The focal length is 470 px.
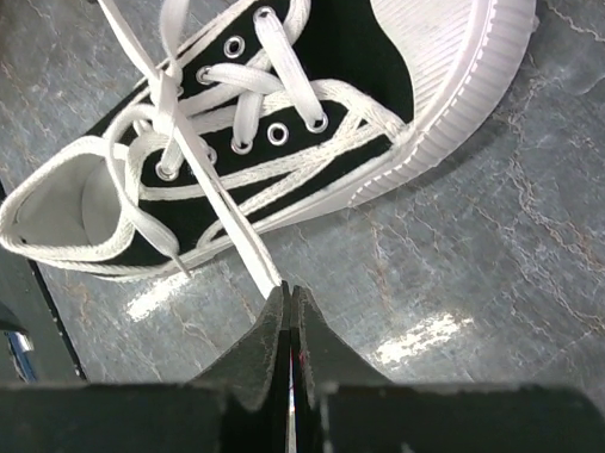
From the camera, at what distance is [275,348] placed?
95 millimetres

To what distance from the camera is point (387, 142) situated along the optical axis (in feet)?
0.564

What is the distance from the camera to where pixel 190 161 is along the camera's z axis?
0.520 ft

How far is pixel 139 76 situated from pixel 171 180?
0.135 meters

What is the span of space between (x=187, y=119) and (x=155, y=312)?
0.171 m

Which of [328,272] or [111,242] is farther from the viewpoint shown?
[328,272]

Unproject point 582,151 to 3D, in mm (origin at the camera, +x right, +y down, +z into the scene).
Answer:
(104, -28, 173)

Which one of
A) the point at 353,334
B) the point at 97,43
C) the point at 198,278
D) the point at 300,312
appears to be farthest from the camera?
the point at 97,43

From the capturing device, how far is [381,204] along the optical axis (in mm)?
214

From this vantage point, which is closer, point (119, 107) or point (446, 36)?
point (446, 36)

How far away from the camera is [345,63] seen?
0.171m

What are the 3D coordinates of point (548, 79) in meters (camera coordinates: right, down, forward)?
(0.092, -0.055, 0.176)

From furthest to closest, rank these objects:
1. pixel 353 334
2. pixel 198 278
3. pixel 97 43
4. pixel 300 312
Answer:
1. pixel 97 43
2. pixel 198 278
3. pixel 353 334
4. pixel 300 312

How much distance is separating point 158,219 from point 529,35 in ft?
0.509

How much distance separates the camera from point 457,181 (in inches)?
7.72

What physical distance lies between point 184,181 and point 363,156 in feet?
0.225

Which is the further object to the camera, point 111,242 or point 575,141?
point 111,242

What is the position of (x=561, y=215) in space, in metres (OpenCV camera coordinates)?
(0.099, -0.004, 0.178)

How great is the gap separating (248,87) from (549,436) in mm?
162

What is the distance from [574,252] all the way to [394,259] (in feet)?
0.236

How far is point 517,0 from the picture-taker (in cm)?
15.3

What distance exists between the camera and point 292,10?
17.1 centimetres

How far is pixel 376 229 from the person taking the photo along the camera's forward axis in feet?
0.708
